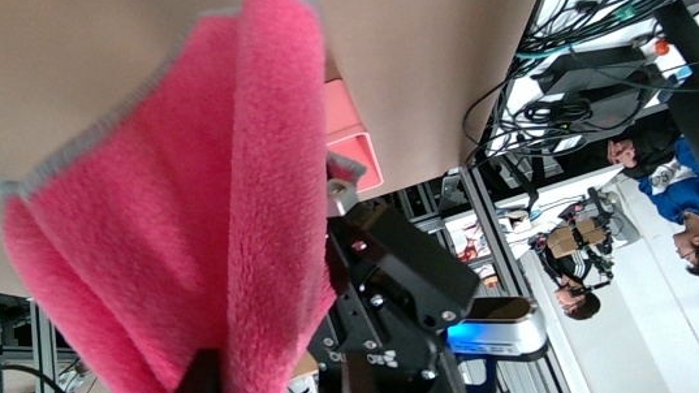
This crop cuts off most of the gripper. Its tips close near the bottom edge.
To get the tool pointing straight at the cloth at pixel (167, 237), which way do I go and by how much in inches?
Left by 1.5 in, then up by 1.8 in
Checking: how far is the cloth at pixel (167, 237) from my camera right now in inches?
6.6 in
